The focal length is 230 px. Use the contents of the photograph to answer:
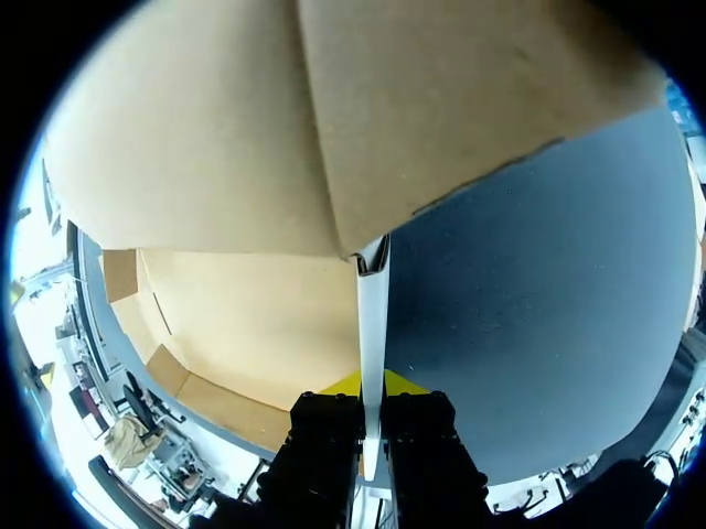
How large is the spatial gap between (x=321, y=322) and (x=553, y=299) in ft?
0.44

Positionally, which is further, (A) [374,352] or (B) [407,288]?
(B) [407,288]

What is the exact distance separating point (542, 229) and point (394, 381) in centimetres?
11.2

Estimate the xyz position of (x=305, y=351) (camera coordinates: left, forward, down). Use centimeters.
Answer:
(3.5, 11.8, 3.7)

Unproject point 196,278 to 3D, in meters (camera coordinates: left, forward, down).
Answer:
(0.109, 0.117, -0.003)

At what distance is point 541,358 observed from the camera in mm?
116

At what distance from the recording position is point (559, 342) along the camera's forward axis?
112 millimetres

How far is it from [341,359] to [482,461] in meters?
0.17

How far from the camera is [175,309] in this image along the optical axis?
5.22 inches

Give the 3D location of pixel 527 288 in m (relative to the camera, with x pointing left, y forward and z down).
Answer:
(-0.089, 0.109, 0.003)

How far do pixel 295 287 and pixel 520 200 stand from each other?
125 millimetres

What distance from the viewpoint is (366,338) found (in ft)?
0.22

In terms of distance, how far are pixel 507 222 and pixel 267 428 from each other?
0.21 meters

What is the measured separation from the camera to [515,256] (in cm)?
10.7

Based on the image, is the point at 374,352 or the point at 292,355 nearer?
the point at 374,352

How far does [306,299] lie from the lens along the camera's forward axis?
108 mm

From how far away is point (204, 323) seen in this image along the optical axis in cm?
13.0

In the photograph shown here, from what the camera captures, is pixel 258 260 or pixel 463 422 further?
pixel 463 422

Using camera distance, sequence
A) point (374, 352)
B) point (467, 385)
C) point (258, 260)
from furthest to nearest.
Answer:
point (467, 385) > point (258, 260) > point (374, 352)

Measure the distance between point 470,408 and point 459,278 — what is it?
9.2 cm

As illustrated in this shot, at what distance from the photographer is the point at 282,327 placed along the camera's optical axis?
0.12 meters

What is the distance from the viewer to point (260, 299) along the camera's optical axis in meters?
0.11

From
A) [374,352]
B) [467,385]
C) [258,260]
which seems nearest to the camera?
[374,352]
